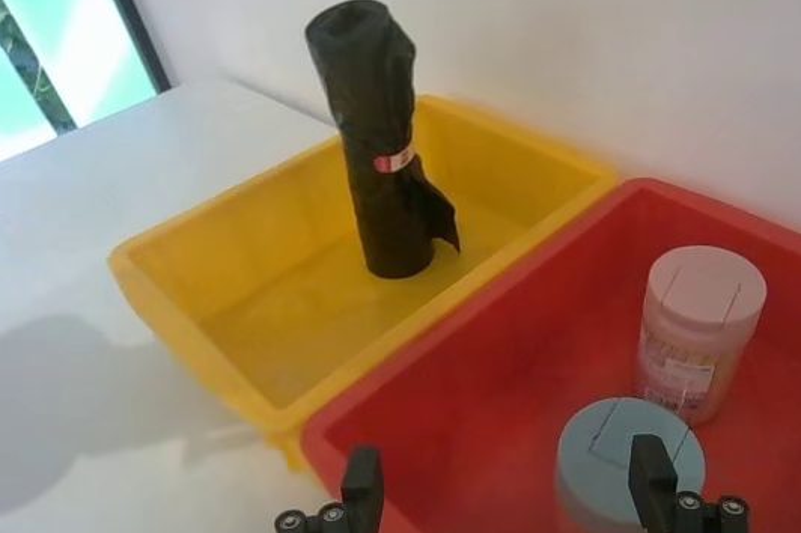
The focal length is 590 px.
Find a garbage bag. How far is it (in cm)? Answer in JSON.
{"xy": [362, 51], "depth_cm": 27.7}
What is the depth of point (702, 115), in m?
0.31
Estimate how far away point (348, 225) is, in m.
0.42
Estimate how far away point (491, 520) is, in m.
0.27
